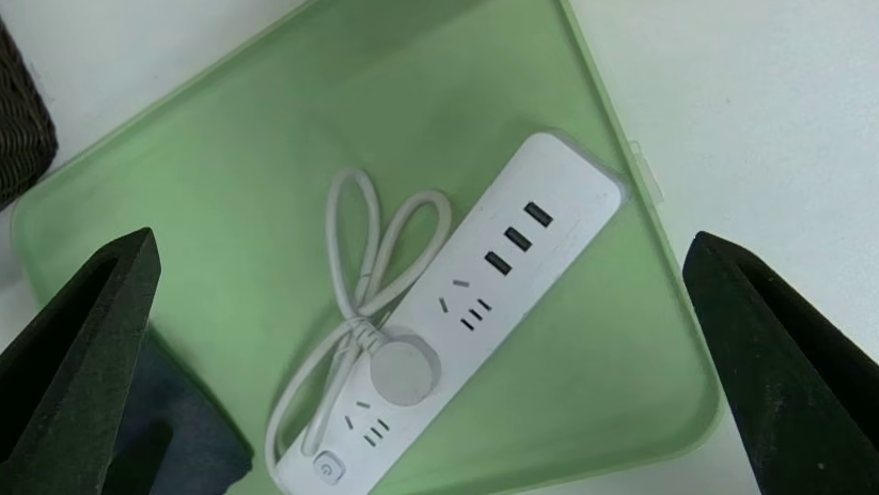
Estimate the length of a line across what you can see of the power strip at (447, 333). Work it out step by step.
True size ~ 4.8 cm
Endpoints: (404, 297), (482, 363)
Apparent size = sqrt((482 - 404)**2 + (363 - 297)**2) = 102 px
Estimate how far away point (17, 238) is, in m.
0.47
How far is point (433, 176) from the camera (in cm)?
34.7
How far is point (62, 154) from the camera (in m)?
0.45
